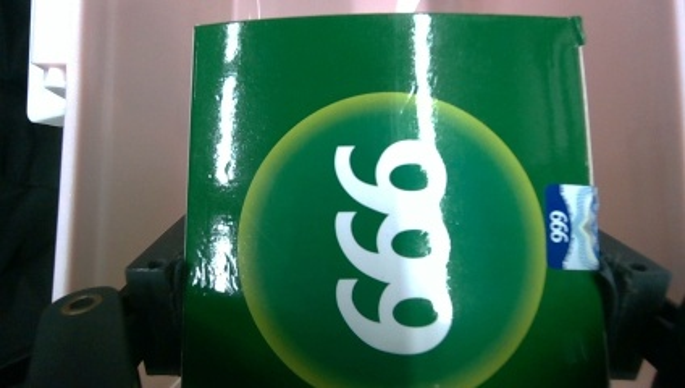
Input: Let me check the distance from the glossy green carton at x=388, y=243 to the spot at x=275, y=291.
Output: Roughly 2.3 centimetres.
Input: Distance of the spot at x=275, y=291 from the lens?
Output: Depth: 6.5 centimetres.
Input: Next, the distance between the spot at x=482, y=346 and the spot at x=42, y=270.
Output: The distance is about 25.2 centimetres.
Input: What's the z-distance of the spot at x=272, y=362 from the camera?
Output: Maybe 6.5 centimetres.
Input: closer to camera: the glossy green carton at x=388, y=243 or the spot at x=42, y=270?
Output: the glossy green carton at x=388, y=243
